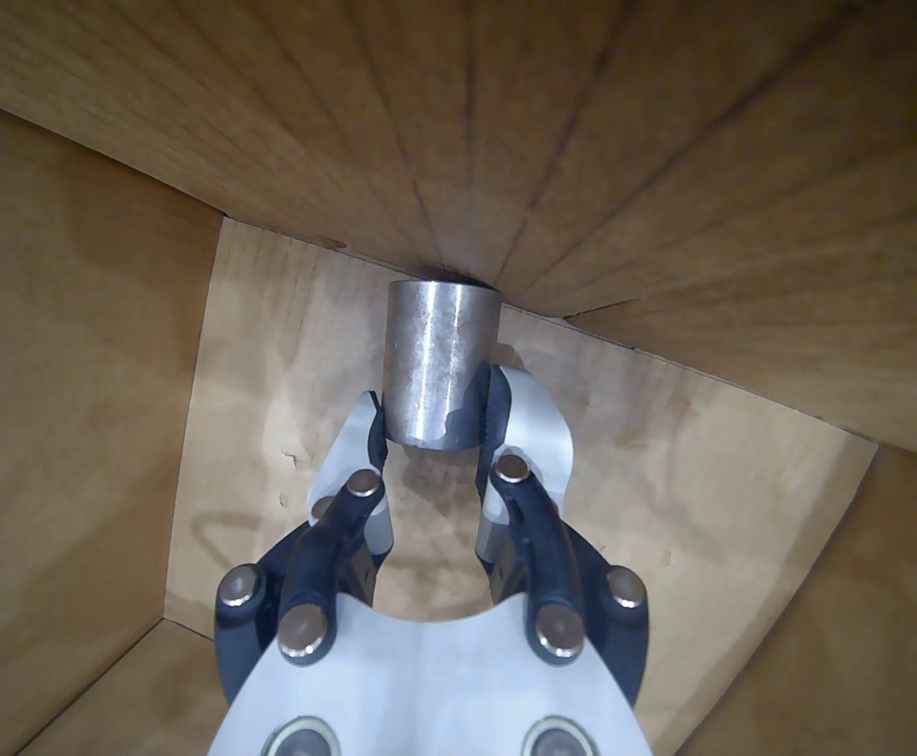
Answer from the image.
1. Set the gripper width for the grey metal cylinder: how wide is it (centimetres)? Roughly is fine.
4 cm.
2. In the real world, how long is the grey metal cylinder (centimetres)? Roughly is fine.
5 cm.
